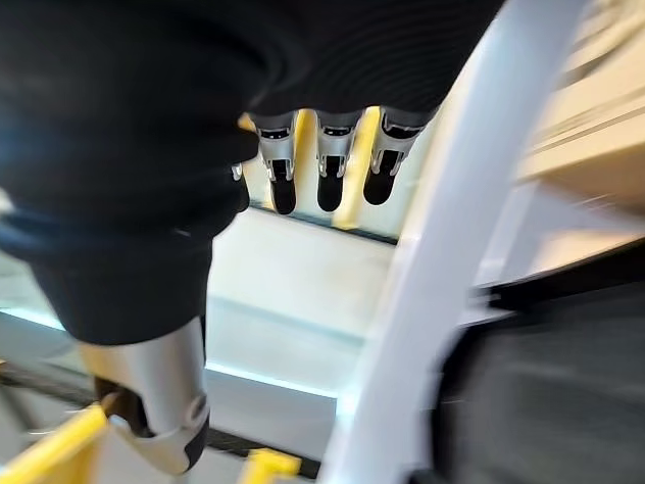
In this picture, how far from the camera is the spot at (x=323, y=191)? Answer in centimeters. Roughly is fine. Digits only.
19
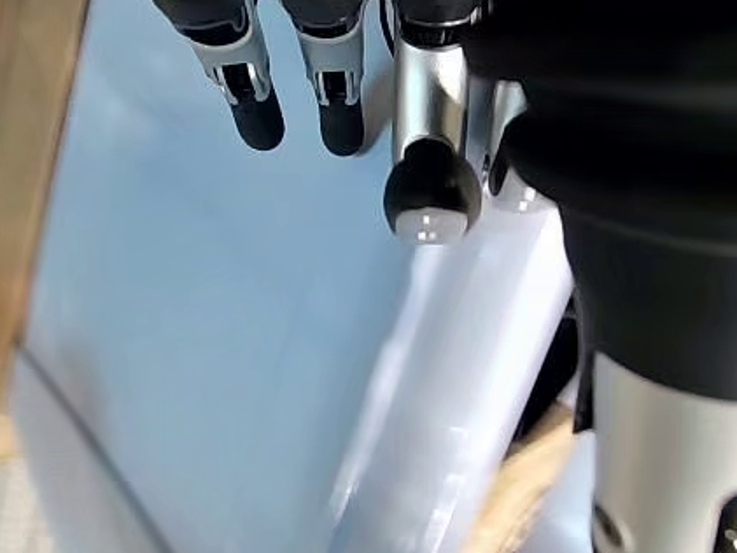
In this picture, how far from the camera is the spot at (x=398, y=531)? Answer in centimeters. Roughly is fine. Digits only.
17
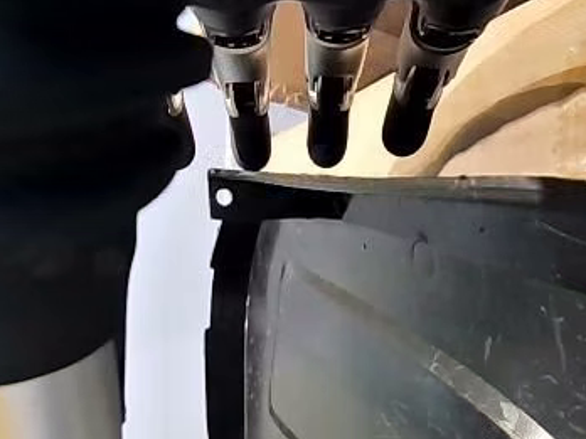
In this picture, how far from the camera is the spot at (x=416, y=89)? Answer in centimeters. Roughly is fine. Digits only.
15
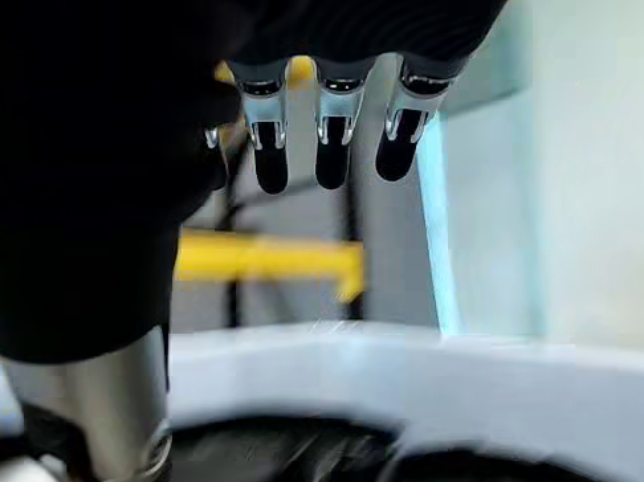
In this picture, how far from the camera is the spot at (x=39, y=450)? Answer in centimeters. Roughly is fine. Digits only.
7
